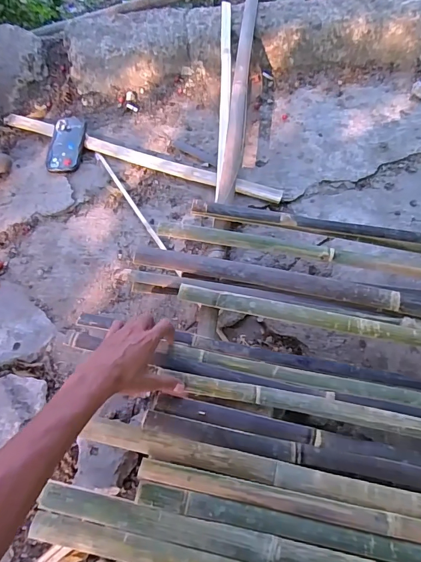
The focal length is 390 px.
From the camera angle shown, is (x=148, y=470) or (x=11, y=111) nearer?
(x=148, y=470)

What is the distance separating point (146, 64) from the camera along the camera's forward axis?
1.10 metres

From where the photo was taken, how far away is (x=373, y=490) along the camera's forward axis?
530mm

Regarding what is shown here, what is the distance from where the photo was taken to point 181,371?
0.60 metres

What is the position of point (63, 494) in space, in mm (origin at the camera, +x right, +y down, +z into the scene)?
(-200, 290, 534)

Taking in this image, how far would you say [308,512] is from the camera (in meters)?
0.52

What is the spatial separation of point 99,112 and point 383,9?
84.7 centimetres

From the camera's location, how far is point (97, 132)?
1036 mm

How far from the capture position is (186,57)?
43.83 inches

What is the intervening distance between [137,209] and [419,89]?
802 mm

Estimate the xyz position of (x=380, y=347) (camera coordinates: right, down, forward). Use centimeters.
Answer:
(29.9, 11.7, 68.9)

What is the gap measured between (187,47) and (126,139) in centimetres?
33.8

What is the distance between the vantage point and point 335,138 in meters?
0.98

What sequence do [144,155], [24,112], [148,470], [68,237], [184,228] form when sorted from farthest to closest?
[24,112] > [144,155] > [68,237] > [184,228] > [148,470]

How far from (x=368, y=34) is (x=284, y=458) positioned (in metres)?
1.13

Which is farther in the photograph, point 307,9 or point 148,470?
point 307,9

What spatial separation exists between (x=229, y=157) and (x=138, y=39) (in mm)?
560

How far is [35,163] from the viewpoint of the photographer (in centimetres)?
99.8

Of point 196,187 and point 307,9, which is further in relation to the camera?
point 307,9

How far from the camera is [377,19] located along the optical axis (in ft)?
3.59

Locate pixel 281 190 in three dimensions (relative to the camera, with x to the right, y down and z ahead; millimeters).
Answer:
(164, -209, 901)

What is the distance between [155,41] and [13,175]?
54.3cm

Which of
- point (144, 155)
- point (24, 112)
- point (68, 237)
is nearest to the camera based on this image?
point (68, 237)
